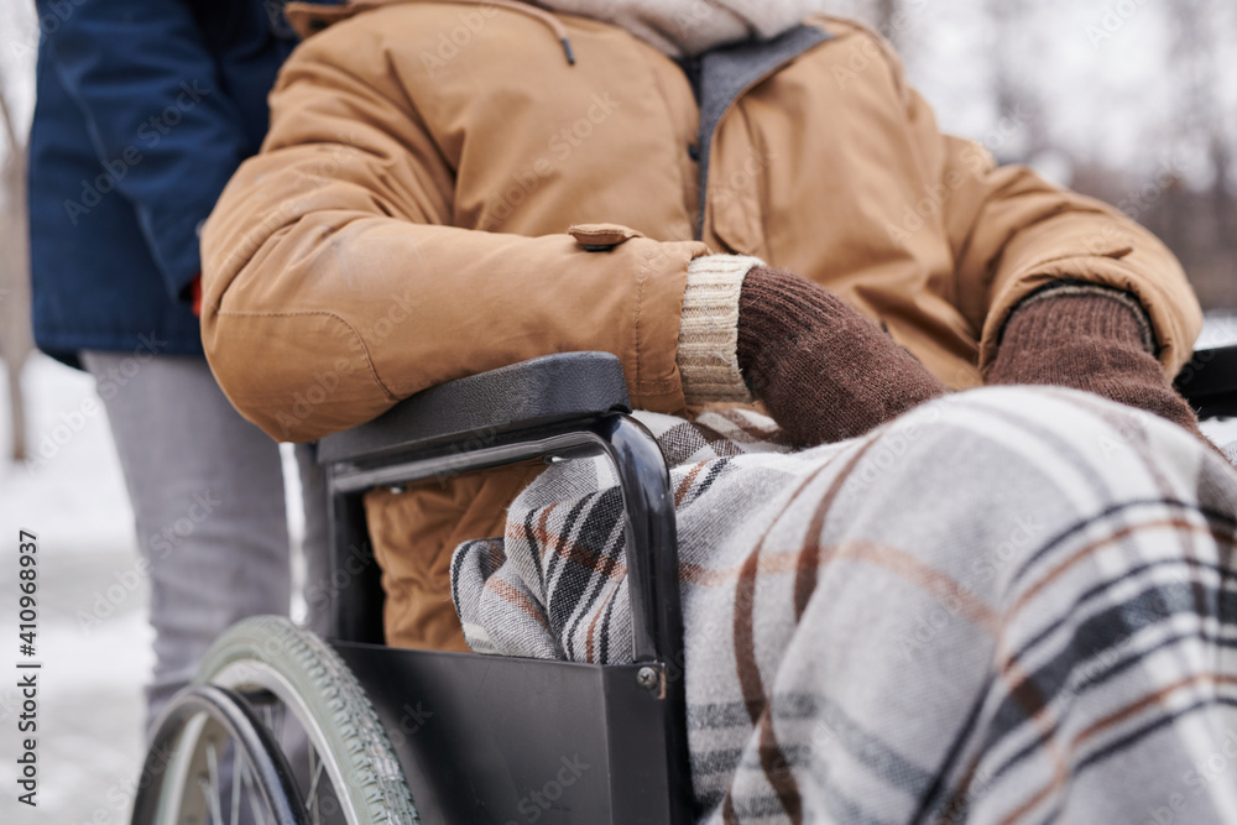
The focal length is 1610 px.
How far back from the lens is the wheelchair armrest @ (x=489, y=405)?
0.968 m, roughly.
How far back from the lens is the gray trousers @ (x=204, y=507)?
1.507 m, roughly.
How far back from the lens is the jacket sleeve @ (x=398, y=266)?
1.046 m, roughly.
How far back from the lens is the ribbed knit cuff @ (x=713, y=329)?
1.022 m, roughly.
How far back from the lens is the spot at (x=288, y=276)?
1.062 m, roughly.
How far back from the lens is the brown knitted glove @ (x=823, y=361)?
1.013 m, roughly.
